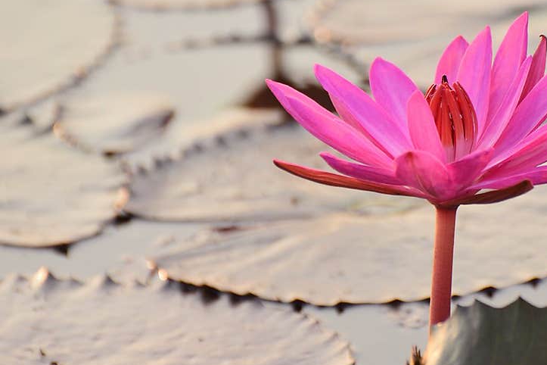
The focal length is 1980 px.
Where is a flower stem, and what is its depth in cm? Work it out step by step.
Pixel: (442, 265)
Edge pixels: (437, 322), (446, 208)
Apparent size = √((446 − 437)² + (322 − 208)²) = 114 px
Physical size ≈ 4.9 cm
Distance = focal length × physical size ÷ apparent size = 1980 × 4.9 ÷ 114 = 85.1 cm
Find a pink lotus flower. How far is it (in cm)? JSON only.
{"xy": [452, 132], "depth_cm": 83.5}
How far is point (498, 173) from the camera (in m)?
0.83
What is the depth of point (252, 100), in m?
1.27
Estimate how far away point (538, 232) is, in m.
1.08
